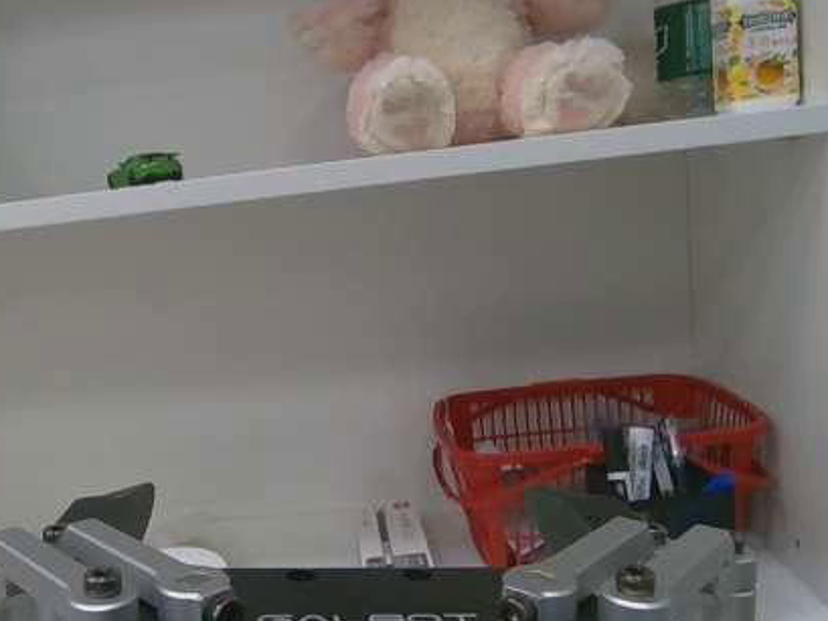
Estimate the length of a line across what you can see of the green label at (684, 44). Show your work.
Physical span ≈ 5.2 cm
Endpoints: (682, 3), (686, 76)
Apparent span = √((686 - 682)² + (76 - 3)²) = 73 px
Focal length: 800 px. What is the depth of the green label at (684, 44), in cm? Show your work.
Depth = focal length × physical span / apparent span = 800 × 5.2 / 73 = 57.0 cm
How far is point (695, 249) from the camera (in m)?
0.73
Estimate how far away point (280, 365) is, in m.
0.79
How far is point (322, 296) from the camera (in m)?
0.78
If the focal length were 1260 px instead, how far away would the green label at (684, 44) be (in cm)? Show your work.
Depth = focal length × physical span / apparent span = 1260 × 5.2 / 73 = 89.8 cm
